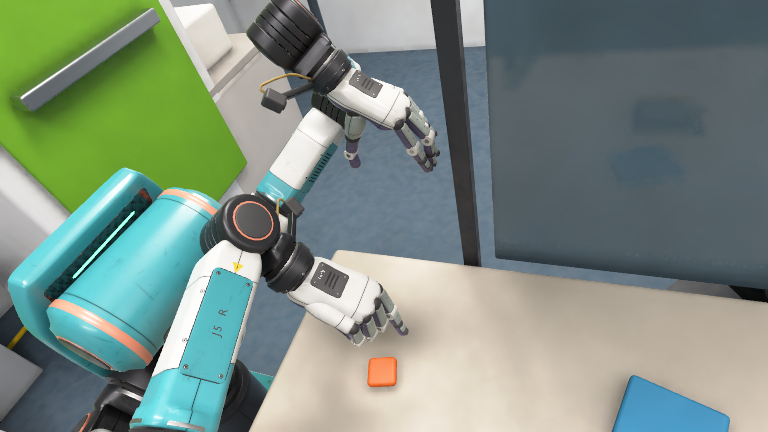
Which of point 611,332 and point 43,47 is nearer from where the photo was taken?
point 611,332

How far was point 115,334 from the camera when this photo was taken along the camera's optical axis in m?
0.493

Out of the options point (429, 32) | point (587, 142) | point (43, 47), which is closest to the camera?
point (587, 142)

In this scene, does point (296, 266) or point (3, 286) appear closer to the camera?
point (296, 266)

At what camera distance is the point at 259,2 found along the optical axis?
3287 millimetres

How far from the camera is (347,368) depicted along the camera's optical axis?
2.264 feet

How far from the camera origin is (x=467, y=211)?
0.702 metres

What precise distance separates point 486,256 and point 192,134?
1.287 m

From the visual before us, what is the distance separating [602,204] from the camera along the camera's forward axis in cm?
63.3

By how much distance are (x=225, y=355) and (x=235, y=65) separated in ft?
6.117

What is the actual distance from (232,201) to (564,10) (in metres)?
0.408

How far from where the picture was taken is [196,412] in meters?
0.367

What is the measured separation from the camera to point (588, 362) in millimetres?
620

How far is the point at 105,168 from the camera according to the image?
1.431m

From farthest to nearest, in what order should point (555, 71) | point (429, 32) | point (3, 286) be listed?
point (429, 32)
point (3, 286)
point (555, 71)

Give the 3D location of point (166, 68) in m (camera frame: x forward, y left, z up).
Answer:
(1.619, 0.807, 0.547)

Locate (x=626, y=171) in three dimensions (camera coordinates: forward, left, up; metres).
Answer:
(0.581, -0.323, 0.059)

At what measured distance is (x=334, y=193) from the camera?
7.370 ft

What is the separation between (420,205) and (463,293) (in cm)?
132.7

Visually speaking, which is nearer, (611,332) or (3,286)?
(611,332)

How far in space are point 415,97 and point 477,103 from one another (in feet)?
1.325

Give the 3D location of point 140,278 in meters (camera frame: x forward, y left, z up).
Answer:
(0.526, 0.293, -0.075)

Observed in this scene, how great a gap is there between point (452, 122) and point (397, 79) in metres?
2.478
